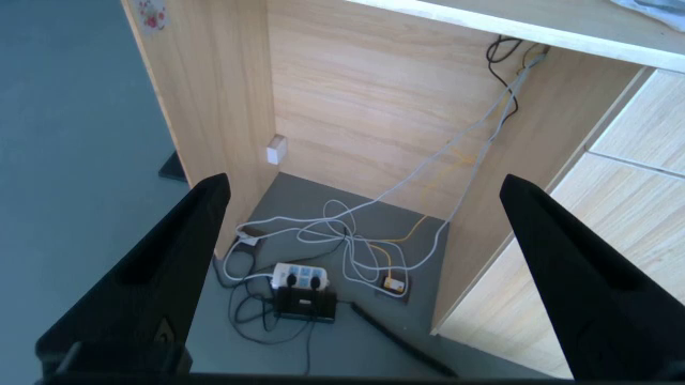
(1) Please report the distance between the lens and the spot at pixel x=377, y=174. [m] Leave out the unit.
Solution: 1.33
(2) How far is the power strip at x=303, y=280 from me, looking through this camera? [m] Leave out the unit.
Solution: 1.18
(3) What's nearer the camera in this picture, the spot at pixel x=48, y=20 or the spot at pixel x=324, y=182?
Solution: spot at pixel x=324, y=182
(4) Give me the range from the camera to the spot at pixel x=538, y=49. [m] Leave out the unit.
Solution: 0.86
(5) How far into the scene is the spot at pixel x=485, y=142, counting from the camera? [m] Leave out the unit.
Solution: 1.10
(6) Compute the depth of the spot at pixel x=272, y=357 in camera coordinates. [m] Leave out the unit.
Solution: 1.07
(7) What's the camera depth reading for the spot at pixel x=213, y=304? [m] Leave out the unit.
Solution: 1.15
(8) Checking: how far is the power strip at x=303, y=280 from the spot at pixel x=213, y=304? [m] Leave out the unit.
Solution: 0.29
